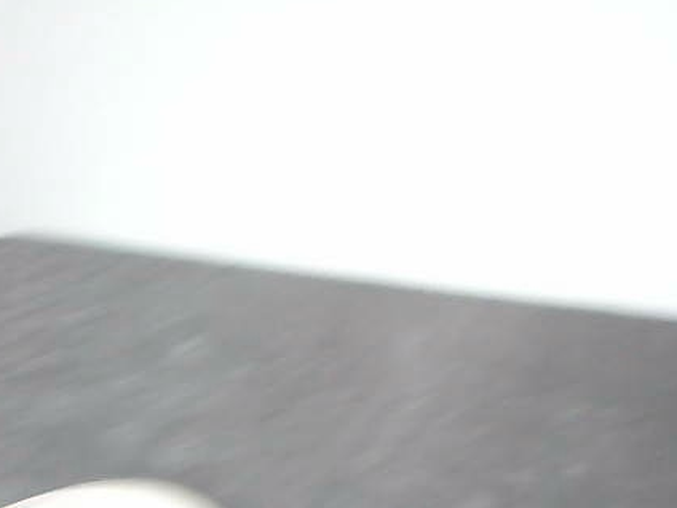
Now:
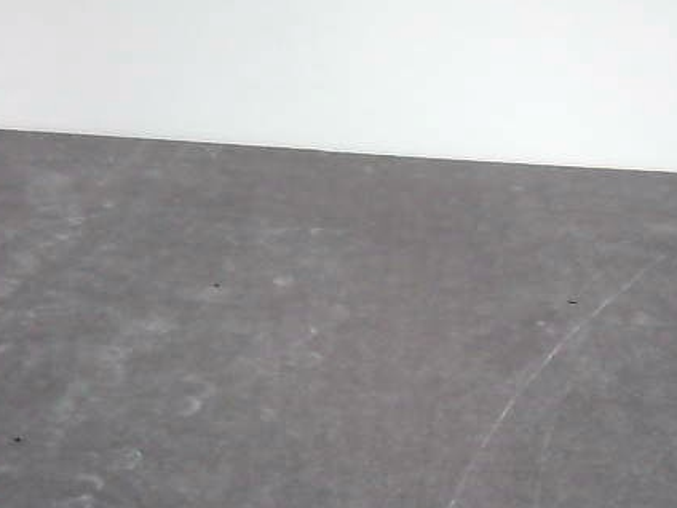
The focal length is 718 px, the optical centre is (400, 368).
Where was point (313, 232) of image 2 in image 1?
[606, 414]
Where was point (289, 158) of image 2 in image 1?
[589, 322]
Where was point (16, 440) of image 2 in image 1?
out of view
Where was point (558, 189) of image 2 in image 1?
out of view
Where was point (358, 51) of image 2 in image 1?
[663, 237]
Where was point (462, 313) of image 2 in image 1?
out of view
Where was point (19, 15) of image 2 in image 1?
[391, 204]
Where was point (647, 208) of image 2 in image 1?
out of view
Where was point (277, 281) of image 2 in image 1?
[573, 469]
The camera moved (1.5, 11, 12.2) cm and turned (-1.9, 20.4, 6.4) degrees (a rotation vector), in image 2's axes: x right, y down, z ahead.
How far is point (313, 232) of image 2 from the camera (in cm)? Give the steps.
In image 1: (606, 414)
Lens distortion: small
With the camera's turn undone = (606, 414) rotated by (1.9, -20.4, -6.4) degrees = (348, 380)
Shift in y = 380 - 232 = 148 px
Pixels from centre = 380 - 368 = 12 px
Depth = (focal length * move down - pixels from centre * move ahead) / shift = (718 * 11 - 12 * 12.2) / 148 = (7898 - 146.4) / 148 = 7751.6 / 148 = 52.4 cm
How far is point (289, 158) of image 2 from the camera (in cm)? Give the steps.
In image 1: (589, 322)
Lens distortion: small
With the camera's turn undone = (589, 322) rotated by (1.9, -20.4, -6.4) degrees = (322, 293)
Shift in y = 293 - 158 = 135 px
Pixels from centre = 293 - 368 = -75 px
Depth = (focal length * move down - pixels from centre * move ahead) / shift = (718 * 11 - (-75) * 12.2) / 135 = (7898 - (-915)) / 135 = 8813 / 135 = 65.3 cm
